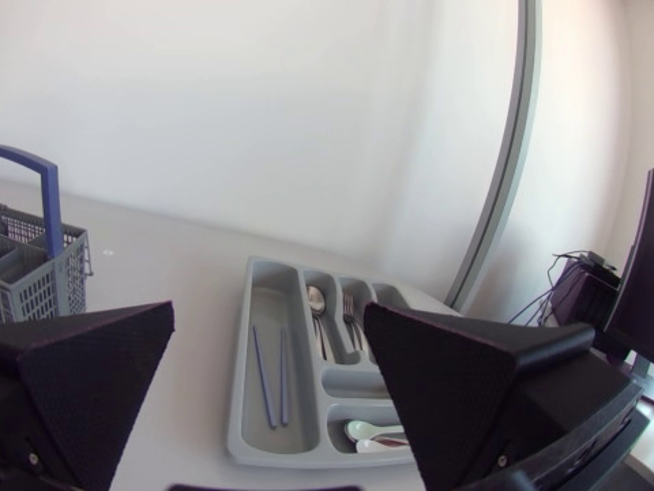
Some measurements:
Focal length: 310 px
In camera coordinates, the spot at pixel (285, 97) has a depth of 69.2 cm.
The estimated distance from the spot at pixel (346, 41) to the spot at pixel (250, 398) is 79.0 cm.
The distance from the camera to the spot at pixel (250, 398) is 30.0 cm.
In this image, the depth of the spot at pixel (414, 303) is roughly 67.4 cm.
